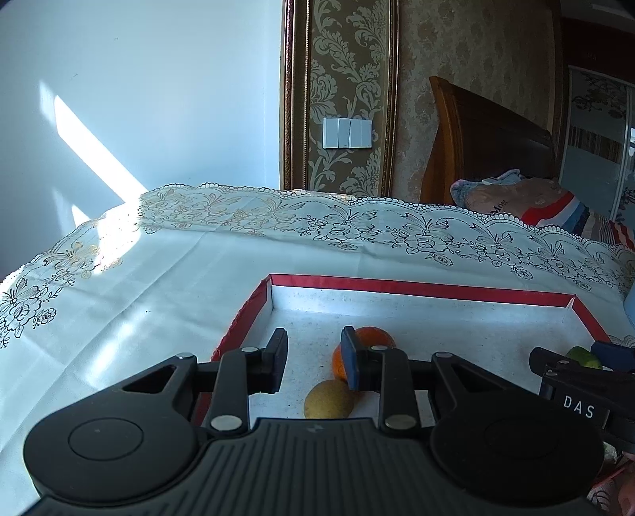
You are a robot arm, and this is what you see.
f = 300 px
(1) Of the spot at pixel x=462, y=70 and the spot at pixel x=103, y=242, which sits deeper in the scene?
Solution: The spot at pixel x=462, y=70.
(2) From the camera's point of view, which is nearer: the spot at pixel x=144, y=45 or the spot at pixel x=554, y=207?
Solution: The spot at pixel x=144, y=45.
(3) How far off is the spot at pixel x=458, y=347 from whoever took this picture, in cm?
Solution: 21.5 cm.
